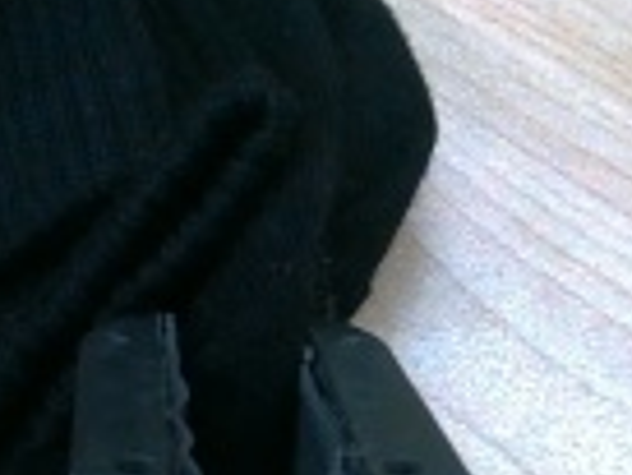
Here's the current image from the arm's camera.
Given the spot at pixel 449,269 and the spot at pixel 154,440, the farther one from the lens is the spot at pixel 449,269.
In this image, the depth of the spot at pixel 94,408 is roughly 7cm.
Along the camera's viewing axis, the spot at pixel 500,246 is 13cm out.
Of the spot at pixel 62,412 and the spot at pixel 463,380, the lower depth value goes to the spot at pixel 62,412.
